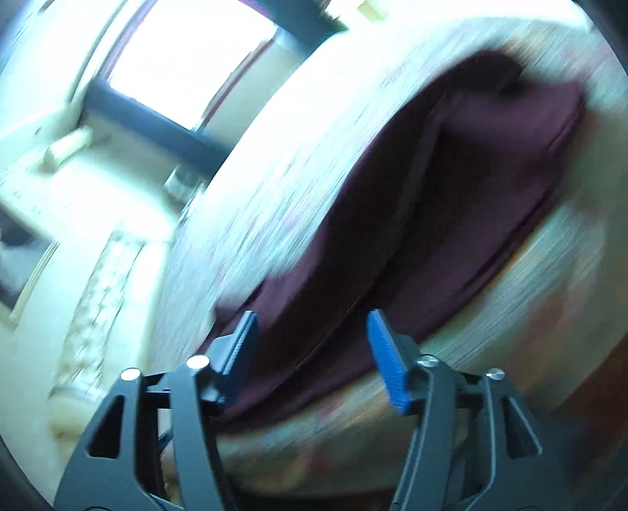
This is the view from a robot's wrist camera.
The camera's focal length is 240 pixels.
- I need the actual distance from the spot at pixel [340, 73] to the spot at pixel [489, 143], not the on-screen one. Use inches. Number only.
= 24.8
- Is the spot at pixel [155, 210] nearer to the camera than the spot at pixel [489, 143], or the other way round?
= spot at pixel [489, 143]
- Depth to the spot at pixel [266, 435], please. Use inches. Number only.
= 9.6
- the spot at pixel [245, 230] or the spot at pixel [329, 174] nearer to camera
= spot at pixel [329, 174]
- Let me know whether the spot at pixel [340, 73] is farther from the camera than 60 inches. Write 1 for yes and 0 for no.
= 0
- Does the spot at pixel [344, 333] sit beyond the 20 inches mark from the camera? Write 1 for yes and 0 for no.
= 0
- How much distance lies between the spot at pixel [329, 174] and the spot at pixel [245, 230], point to point (inches)? Number only.
= 10.6
- Please give distance of the spot at pixel [155, 210] from the spot at pixel [344, 333]. Use inches. Number only.
= 108.3
